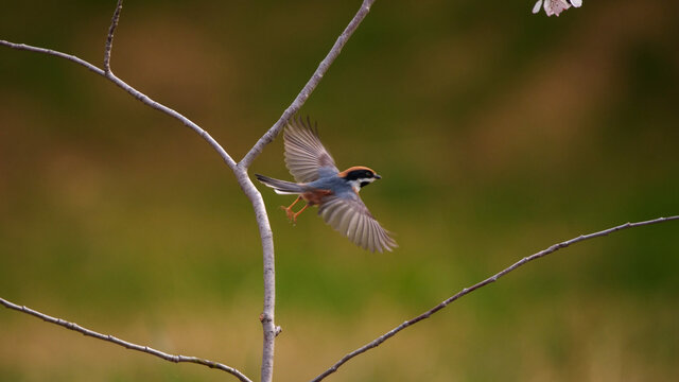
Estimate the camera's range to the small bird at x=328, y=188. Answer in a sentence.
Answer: It's roughly 35.1 inches from the lens.
